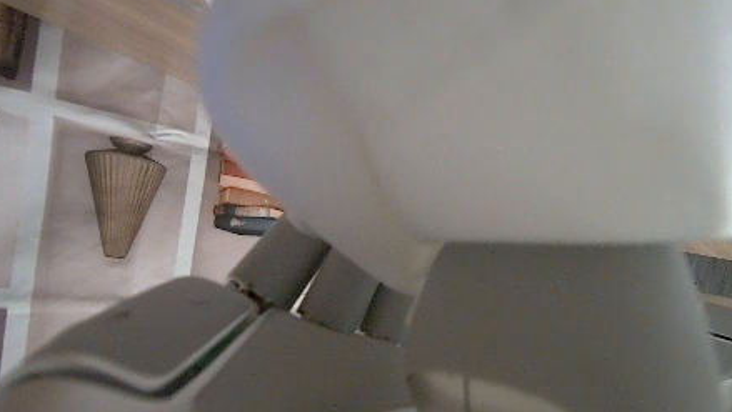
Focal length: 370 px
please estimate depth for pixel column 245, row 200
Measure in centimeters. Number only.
58.1
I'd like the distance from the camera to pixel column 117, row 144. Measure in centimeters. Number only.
50.7
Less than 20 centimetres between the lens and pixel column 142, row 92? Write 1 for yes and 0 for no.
0
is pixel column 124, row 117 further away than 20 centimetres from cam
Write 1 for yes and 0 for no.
1
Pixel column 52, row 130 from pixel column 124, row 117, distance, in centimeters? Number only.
6.7
